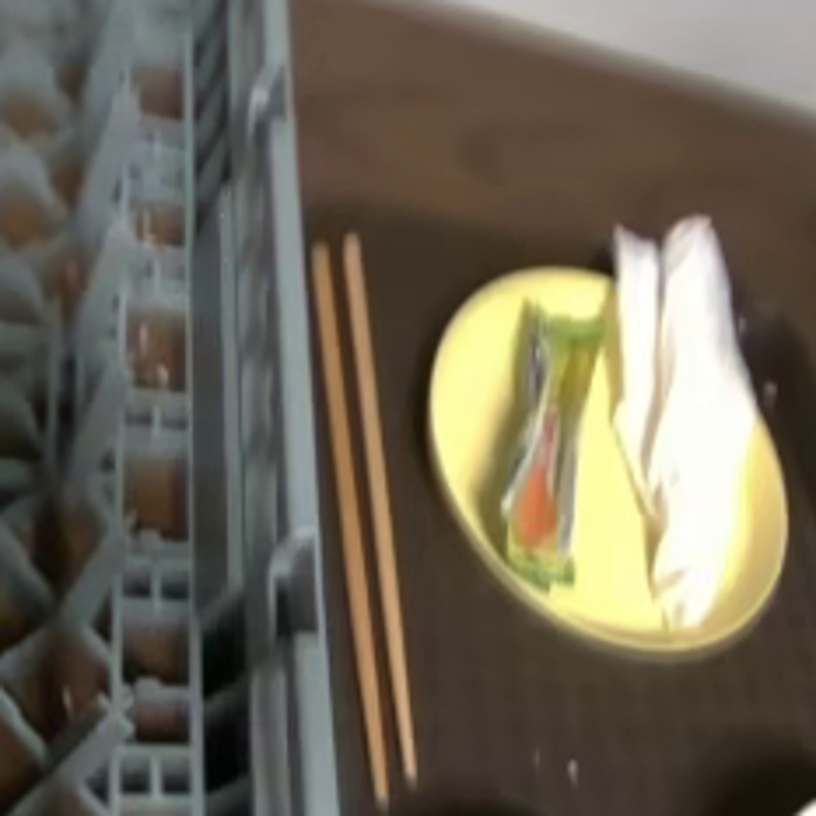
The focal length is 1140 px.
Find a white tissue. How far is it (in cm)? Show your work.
Position in the image: (688, 418)
Endpoints: (650, 244), (719, 587)
Size in pixels = √((719 − 650)² + (587 − 244)²) = 350 px
True size ≈ 16.6 cm
Depth = focal length × true size ÷ size in pixels = 1140 × 16.6 ÷ 350 = 54.1 cm
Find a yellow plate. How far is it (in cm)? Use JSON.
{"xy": [607, 611], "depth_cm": 48.6}
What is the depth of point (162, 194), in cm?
47.0
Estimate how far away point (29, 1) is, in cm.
48.9
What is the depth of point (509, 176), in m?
0.585
